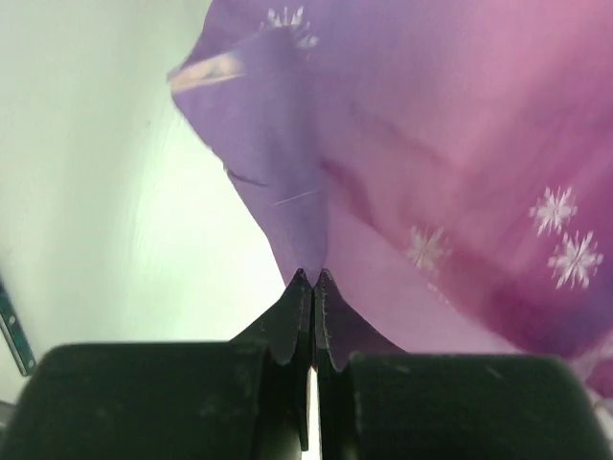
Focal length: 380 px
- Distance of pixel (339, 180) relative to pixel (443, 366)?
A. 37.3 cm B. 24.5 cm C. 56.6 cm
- B.
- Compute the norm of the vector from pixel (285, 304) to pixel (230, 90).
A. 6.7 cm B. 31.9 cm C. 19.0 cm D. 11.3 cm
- C.
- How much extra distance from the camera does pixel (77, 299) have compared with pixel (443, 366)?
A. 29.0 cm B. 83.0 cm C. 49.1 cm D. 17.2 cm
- A.
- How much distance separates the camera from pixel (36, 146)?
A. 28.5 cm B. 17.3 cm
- A.
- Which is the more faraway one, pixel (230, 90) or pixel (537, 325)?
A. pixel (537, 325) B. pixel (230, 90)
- A.
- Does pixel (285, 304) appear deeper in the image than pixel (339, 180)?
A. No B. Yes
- A.
